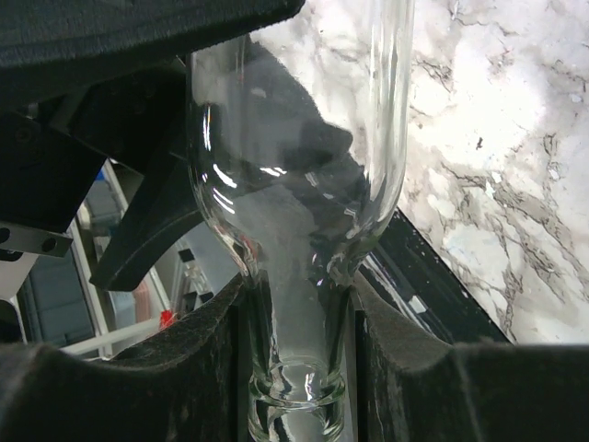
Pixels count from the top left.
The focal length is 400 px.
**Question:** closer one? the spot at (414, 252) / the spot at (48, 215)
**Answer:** the spot at (48, 215)

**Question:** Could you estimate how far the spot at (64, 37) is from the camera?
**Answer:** 7.3 centimetres

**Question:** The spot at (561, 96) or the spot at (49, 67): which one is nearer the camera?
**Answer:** the spot at (49, 67)

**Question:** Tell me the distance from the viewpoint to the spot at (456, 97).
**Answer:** 28.0 centimetres

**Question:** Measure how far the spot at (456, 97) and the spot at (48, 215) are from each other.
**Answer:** 25.9 centimetres

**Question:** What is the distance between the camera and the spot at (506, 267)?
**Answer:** 27.5 centimetres

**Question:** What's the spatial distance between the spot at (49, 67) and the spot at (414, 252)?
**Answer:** 31.5 centimetres

